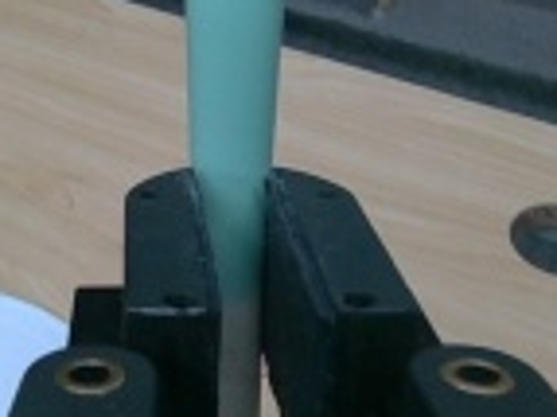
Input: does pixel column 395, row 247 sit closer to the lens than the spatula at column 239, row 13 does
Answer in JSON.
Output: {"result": false}
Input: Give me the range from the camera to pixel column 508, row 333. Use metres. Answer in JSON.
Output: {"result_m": 0.405}
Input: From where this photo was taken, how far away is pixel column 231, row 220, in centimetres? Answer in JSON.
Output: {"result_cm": 10.2}
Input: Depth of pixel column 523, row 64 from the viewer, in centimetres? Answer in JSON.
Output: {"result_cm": 153.8}
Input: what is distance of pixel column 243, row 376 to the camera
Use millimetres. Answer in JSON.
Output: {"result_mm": 119}
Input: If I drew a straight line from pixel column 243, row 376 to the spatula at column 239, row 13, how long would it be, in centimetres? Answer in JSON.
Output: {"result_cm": 5.3}
